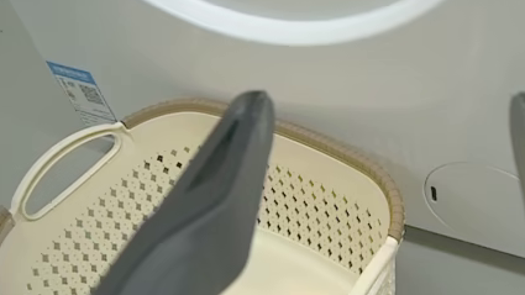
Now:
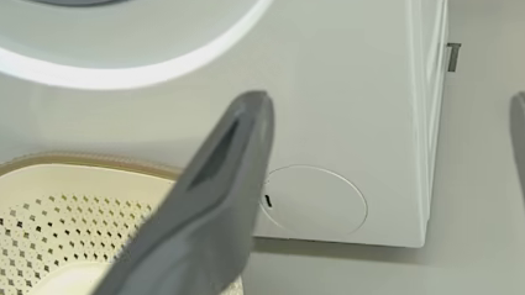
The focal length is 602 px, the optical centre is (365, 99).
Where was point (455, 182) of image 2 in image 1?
out of view
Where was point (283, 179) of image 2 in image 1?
[453, 173]
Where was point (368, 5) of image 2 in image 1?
out of view
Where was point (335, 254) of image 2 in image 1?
[498, 261]
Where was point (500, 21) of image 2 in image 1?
out of view
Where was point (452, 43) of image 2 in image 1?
out of view
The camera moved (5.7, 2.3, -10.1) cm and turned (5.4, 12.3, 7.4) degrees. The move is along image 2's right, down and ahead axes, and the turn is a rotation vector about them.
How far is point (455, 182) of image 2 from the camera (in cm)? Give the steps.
Same point in image 1: out of view, so can't triangulate
Depth ≈ 73.0 cm
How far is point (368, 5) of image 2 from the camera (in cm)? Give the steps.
Same point in image 1: out of view, so can't triangulate
Depth ≈ 45.6 cm
